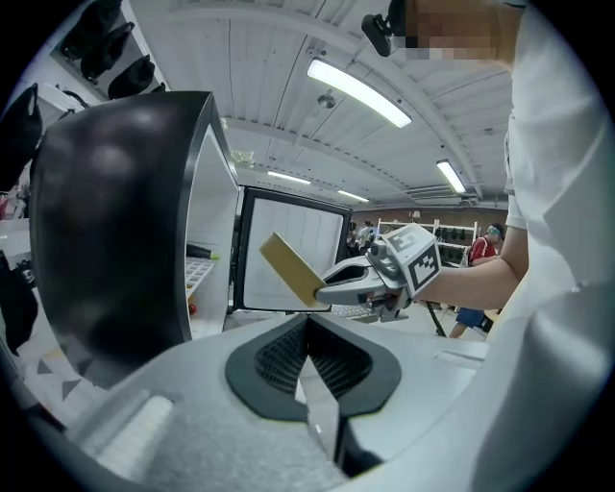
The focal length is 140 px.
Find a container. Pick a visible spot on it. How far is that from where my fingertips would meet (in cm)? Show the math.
Where the fingertips would meet: at (316, 310), depth ≈ 11.0 cm
Container: at (291, 269), depth ≈ 24.5 cm
Forward = object depth - fingertip depth = 24.5 - 11.0 = 13.5 cm
Right of the fingertips ≈ -3.4 cm
Down from the fingertips ≈ -1.0 cm
Distance = sqrt(forward^2 + right^2 + down^2) = sqrt(13.5^2 + (-3.4)^2 + (-1.0)^2) = 14.0 cm
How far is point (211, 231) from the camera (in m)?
0.44
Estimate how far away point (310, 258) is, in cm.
56.1
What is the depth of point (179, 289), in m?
0.11
